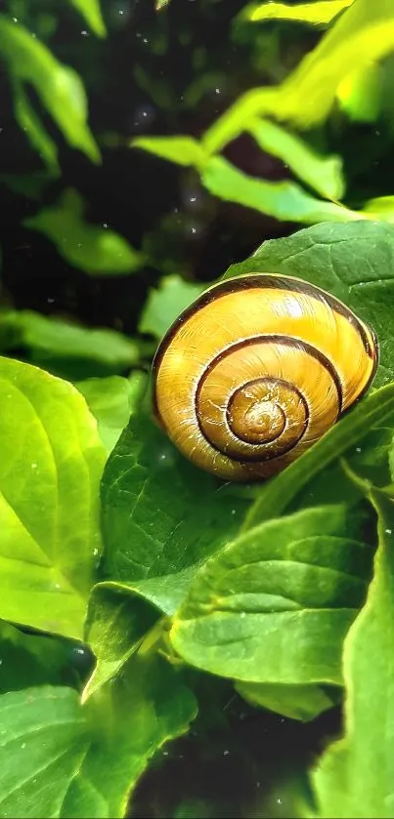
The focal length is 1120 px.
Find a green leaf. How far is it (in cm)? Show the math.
Position in the image: (278, 601)
Endpoints: (192, 664), (364, 521)
Apparent size = √((364 - 192)² + (664 - 521)²) = 224 px
Real size ≈ 2.1 cm
Distance = focal length × real size / apparent size = 1120 × 2.1 / 224 = 10.5 cm
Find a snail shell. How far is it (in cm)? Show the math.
Position in the image: (259, 373)
Endpoints: (165, 429), (355, 316)
Apparent size = √((355 - 165)² + (429 - 316)²) = 221 px
Real size ≈ 2.3 cm
Distance = focal length × real size / apparent size = 1120 × 2.3 / 221 = 11.7 cm
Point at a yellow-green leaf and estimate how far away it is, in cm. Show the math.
Position in the image: (300, 157)
Endpoints: (251, 122), (343, 189)
Apparent size = √((343 - 251)² + (189 - 122)²) = 114 px
Real size ≈ 1.4 cm
Distance = focal length × real size / apparent size = 1120 × 1.4 / 114 = 13.8 cm
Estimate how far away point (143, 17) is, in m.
0.14
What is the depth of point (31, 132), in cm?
14.0
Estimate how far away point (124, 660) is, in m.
0.11
